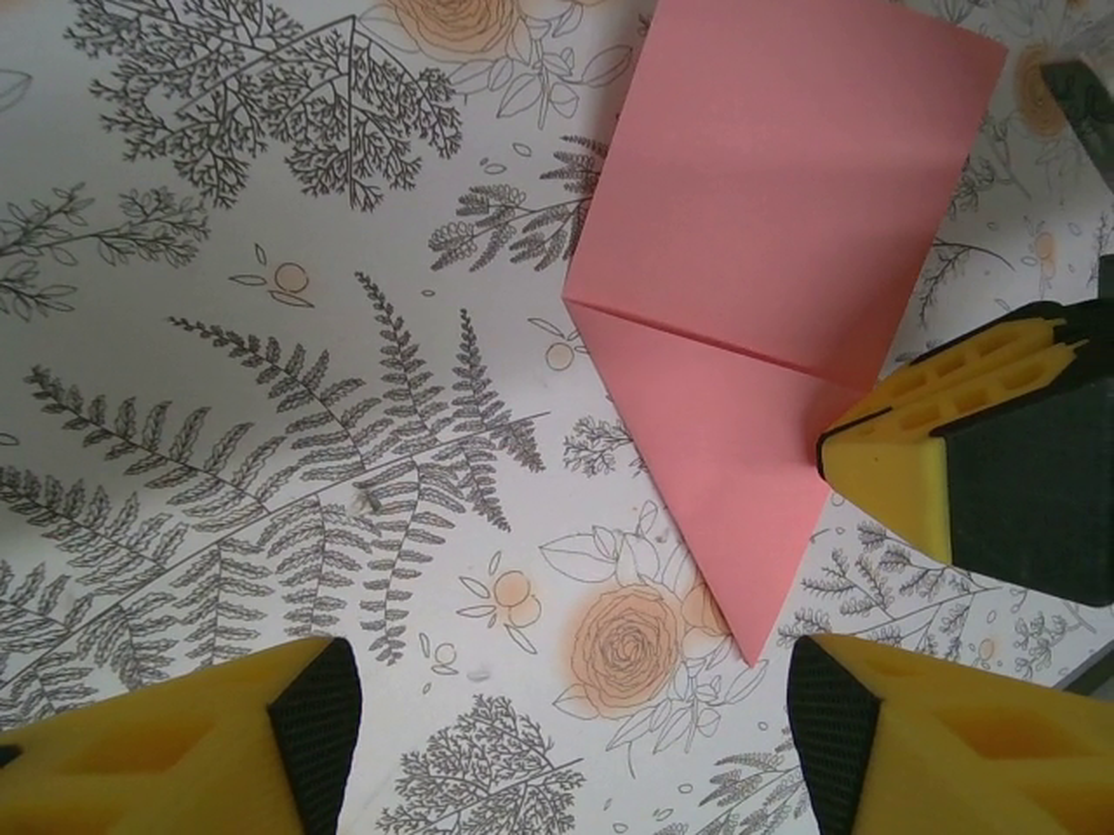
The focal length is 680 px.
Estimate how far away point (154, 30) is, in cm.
15.0
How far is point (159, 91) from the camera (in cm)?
15.1
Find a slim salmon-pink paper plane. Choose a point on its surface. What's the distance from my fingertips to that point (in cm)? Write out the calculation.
Where the fingertips would meet: pixel (576, 666), depth ≈ 9.4 cm
Slim salmon-pink paper plane: pixel (794, 138), depth ≈ 18.3 cm
Ahead = object depth - fingertip depth = 18.3 - 9.4 = 8.9 cm
Right of the fingertips ≈ 6.1 cm
Down from the fingertips ≈ -11.0 cm
Distance = √(ahead² + right² + down²) = √(8.9² + 6.1² + (-11.0)²) = 15.4 cm
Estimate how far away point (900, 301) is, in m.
0.20
